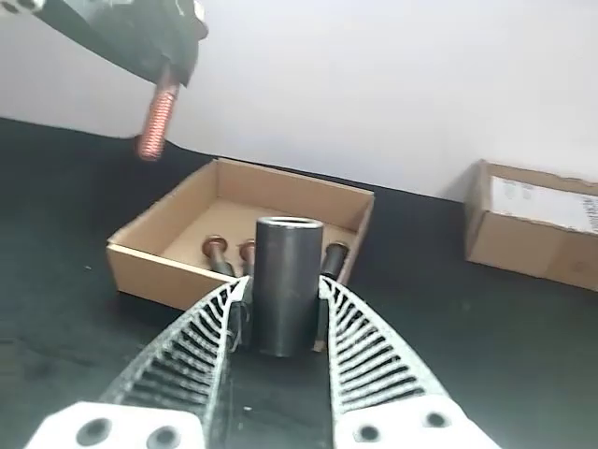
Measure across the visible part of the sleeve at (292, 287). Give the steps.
Physical span ≈ 1.8 cm
Edges: (253, 284), (317, 289)
Apparent span = sqrt((317 - 253)^2 + (289 - 284)^2) = 64 px
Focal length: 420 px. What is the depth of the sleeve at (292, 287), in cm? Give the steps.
Distance = focal length * physical span / apparent span = 420 * 1.8 / 64 = 11.8 cm
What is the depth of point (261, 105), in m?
0.461
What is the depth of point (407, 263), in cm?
36.5
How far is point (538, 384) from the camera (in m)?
0.269
